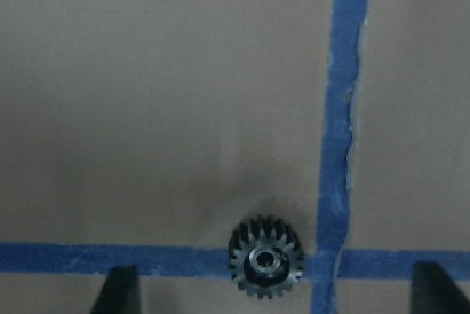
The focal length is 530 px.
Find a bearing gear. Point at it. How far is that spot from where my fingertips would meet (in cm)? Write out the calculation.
Where the fingertips would meet: pixel (272, 282), depth: about 16.0 cm
Bearing gear: pixel (265, 252), depth: about 15.6 cm
Ahead = object depth - fingertip depth = 15.6 - 16.0 = -0.4 cm
Right of the fingertips: about -0.2 cm
Down from the fingertips: about -1.0 cm
Total distance = sqrt(ahead^2 + right^2 + down^2) = sqrt((-0.4)^2 + (-0.2)^2 + (-1.0)^2) = 1.1 cm
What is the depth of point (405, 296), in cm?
16.6
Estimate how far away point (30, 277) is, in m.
0.16
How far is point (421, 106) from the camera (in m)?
0.15
